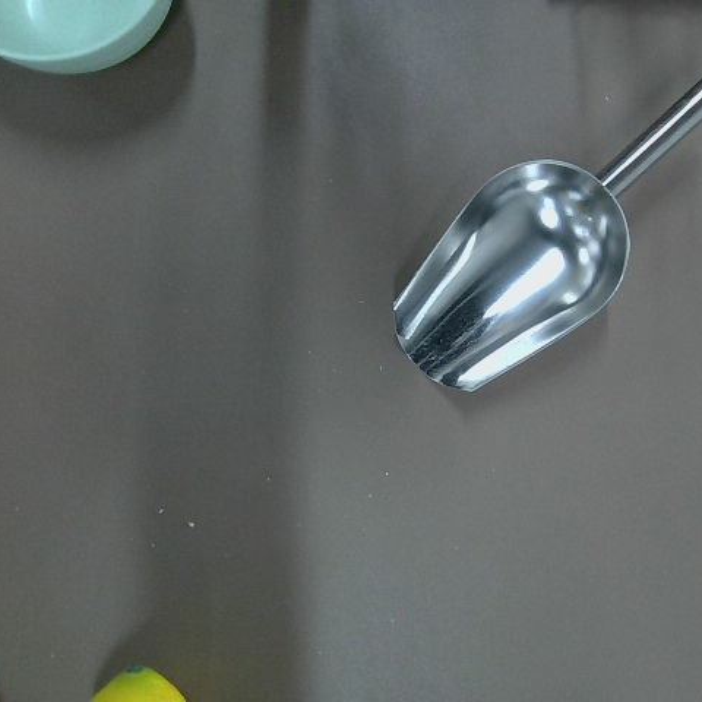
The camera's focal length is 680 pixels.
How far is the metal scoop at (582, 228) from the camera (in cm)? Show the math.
Actual size ≈ 8.5 cm
Edges: (512, 167), (625, 266)
Size in the image = √((625 - 512)² + (266 - 167)²) = 150 px
Depth = focal length · actual size / size in the image = 680 · 8.5 / 150 = 38.5 cm
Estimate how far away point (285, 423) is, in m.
0.402
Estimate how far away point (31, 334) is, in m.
0.397
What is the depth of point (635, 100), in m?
0.430
